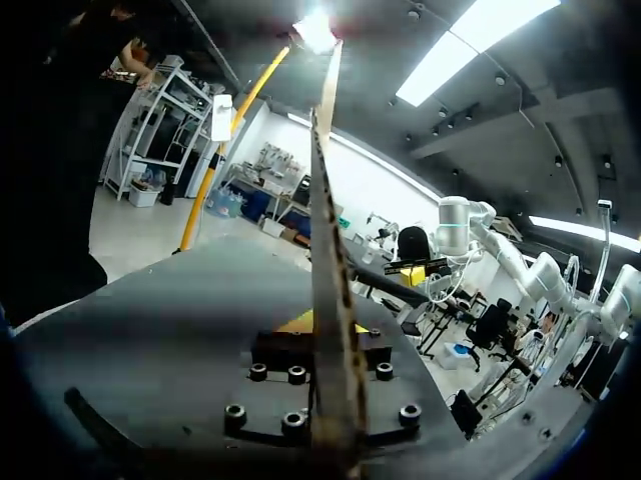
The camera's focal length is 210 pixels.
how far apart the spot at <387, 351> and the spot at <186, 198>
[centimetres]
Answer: 417.6 cm.
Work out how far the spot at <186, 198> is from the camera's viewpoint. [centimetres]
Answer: 331.1 cm.
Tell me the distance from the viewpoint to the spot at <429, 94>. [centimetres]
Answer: 154.8 cm.
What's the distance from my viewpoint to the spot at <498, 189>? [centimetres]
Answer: 354.0 cm.
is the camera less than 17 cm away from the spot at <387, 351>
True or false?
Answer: True.
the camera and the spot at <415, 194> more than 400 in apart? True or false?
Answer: False.
